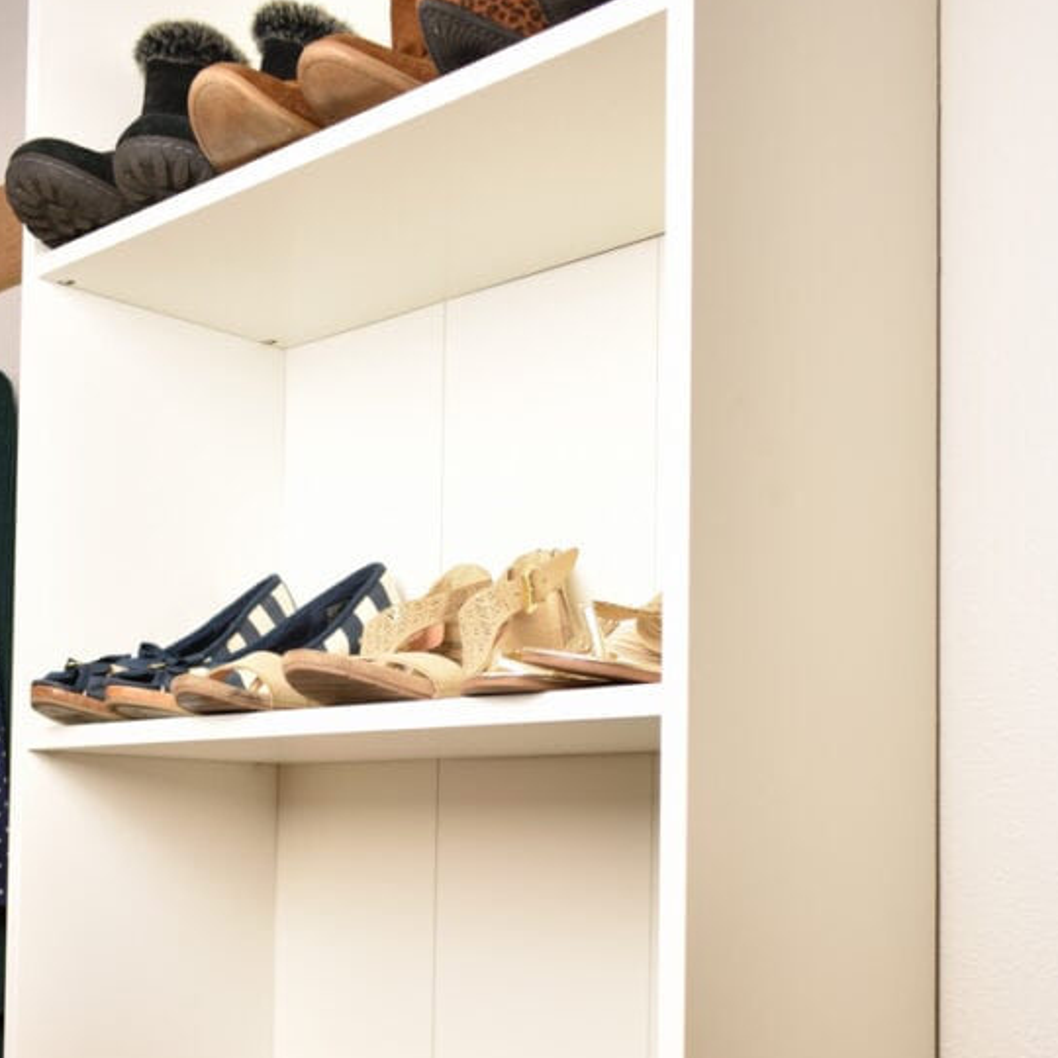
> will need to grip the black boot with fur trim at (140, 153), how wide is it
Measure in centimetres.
roughly 8 centimeters
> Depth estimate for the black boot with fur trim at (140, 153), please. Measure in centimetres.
roughly 162 centimeters
